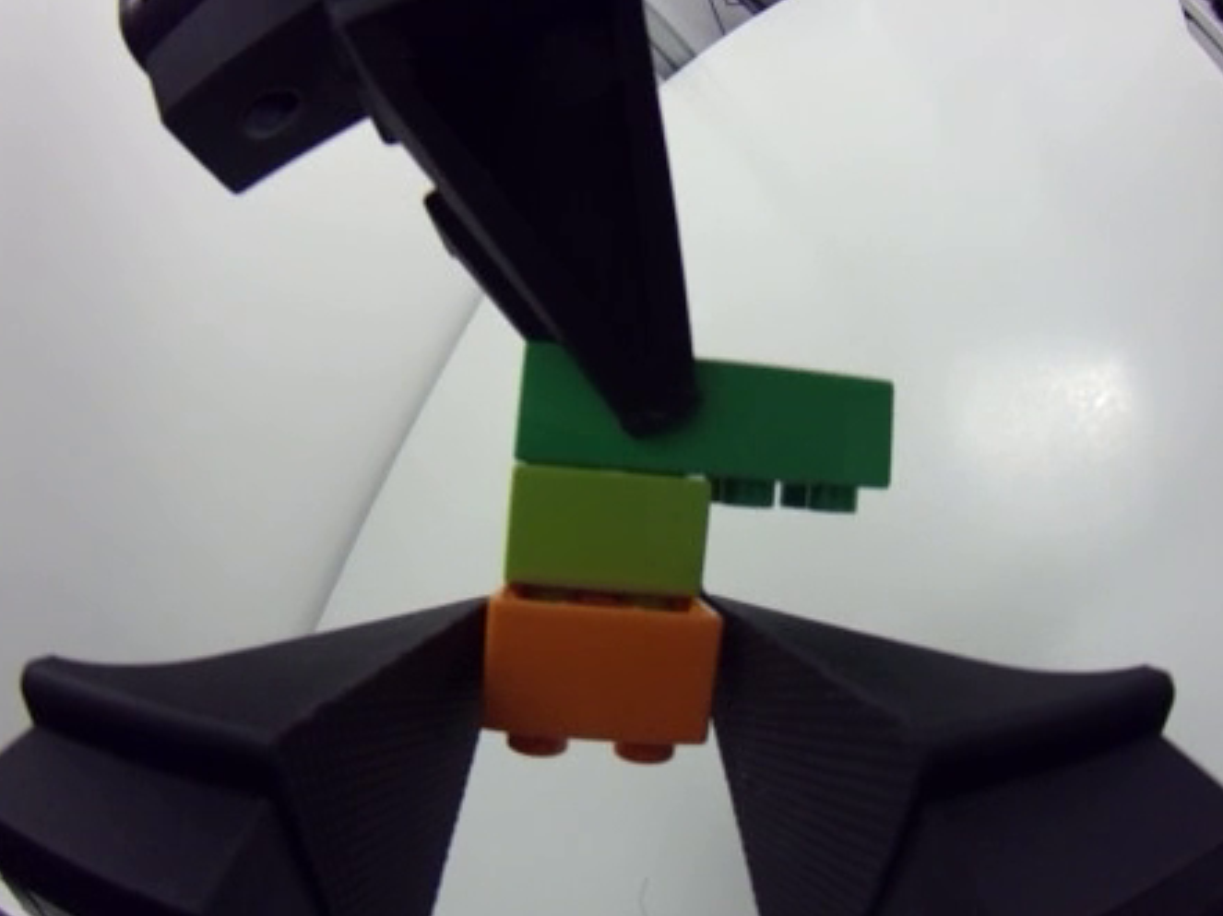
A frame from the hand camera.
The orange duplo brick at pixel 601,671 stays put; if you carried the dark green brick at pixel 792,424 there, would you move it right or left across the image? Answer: left
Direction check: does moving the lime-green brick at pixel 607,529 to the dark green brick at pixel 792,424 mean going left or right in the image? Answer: right
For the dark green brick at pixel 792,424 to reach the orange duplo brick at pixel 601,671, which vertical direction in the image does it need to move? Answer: down
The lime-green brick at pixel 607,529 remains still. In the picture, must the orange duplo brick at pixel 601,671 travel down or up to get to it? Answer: up
